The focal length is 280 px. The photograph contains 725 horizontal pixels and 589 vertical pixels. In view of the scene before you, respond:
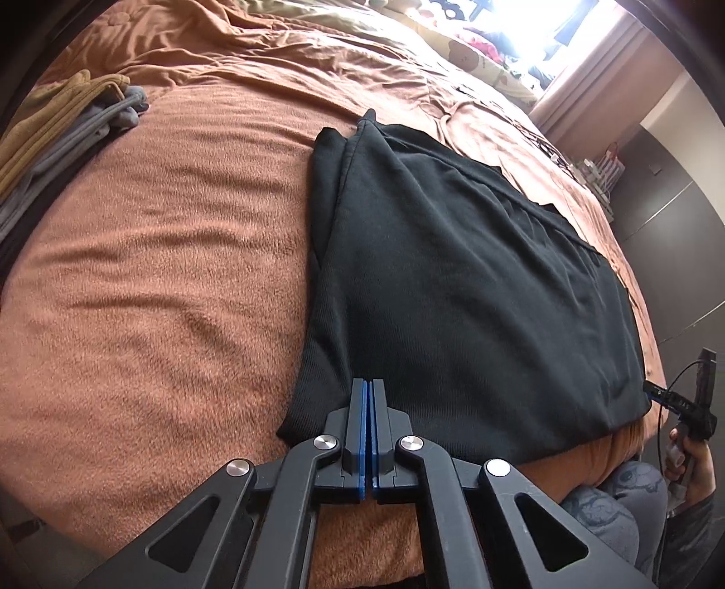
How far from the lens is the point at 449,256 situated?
0.181 meters

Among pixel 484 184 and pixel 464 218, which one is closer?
pixel 464 218

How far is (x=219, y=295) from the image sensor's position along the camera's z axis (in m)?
0.130

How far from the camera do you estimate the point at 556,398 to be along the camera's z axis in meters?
0.157

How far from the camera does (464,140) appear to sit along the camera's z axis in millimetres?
387

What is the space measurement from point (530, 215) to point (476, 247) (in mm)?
179

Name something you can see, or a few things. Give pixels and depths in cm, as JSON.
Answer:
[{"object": "black garment", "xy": [453, 271], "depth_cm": 17.6}, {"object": "brown blanket", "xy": [158, 271], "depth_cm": 12.1}]

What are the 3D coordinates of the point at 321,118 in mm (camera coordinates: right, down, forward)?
(-47, -218, 252)

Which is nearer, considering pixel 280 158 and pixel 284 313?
pixel 284 313

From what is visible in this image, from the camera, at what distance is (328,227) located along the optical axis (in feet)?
0.534

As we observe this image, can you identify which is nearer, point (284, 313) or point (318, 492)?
point (318, 492)

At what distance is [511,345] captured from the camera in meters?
0.165

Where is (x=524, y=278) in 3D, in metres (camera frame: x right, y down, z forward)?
(0.136, -0.031, 0.208)

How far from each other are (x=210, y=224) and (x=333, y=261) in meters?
0.082

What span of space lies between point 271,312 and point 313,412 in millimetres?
56

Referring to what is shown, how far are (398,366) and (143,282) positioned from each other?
143mm

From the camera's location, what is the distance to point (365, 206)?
175 millimetres

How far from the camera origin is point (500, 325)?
0.169 metres
